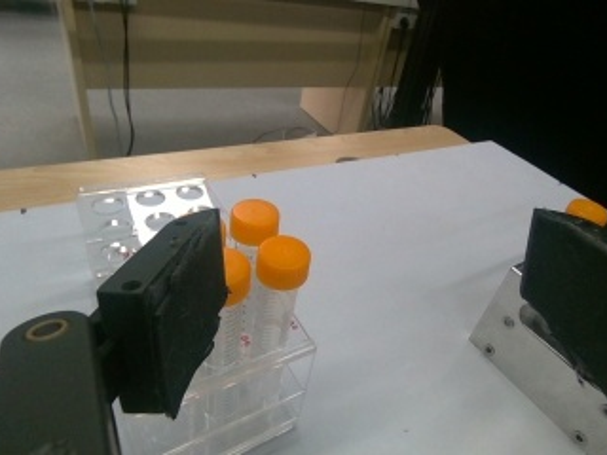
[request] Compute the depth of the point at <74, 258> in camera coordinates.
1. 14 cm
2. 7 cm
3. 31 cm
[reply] 3
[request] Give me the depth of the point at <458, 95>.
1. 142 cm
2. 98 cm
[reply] 1
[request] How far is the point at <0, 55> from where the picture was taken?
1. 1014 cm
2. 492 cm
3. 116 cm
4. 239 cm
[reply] 4
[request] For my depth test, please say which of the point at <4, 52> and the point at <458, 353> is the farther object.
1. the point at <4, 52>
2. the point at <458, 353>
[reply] 1
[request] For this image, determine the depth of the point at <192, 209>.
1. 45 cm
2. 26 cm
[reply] 2
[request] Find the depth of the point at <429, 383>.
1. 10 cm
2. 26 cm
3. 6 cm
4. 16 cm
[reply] 2
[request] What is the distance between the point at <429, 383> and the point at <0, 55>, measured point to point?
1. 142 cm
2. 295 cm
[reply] 2
